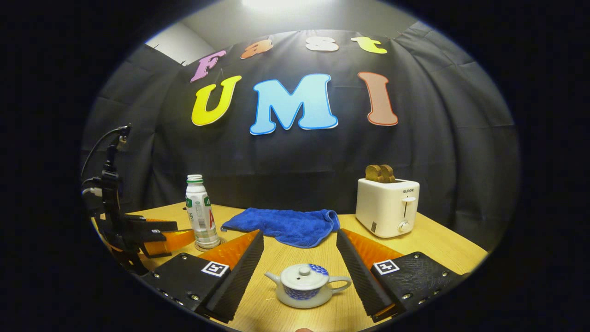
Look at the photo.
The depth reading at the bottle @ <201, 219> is ten inches.
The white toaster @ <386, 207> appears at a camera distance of eleven inches.
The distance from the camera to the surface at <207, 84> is twenty-four inches.
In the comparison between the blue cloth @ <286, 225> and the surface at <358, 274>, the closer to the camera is the surface at <358, 274>.
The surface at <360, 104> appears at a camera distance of twenty inches.
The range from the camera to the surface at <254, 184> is twenty-two inches.
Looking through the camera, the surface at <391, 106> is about twenty inches away.
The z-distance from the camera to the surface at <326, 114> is twenty-one inches.
